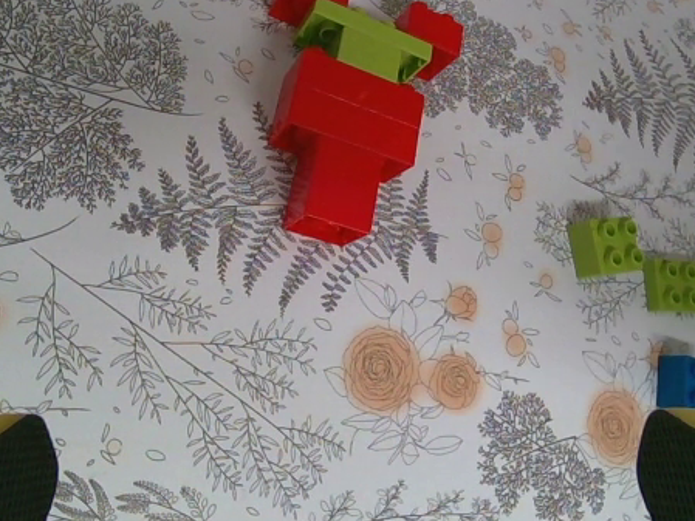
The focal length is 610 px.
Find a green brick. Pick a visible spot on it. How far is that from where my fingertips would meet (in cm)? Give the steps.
Where the fingertips would meet: at (345, 439), depth ≈ 9.4 cm
Green brick: at (601, 241), depth ≈ 33.3 cm
Ahead = object depth − fingertip depth = 33.3 − 9.4 = 23.9 cm
Right of the fingertips ≈ 14.7 cm
Down from the fingertips ≈ -2.2 cm
Total distance = √(ahead² + right² + down²) = √(23.9² + 14.7² + (-2.2)²) = 28.1 cm
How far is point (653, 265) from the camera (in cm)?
36.0
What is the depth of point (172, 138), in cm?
27.4
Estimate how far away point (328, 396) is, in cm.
27.5
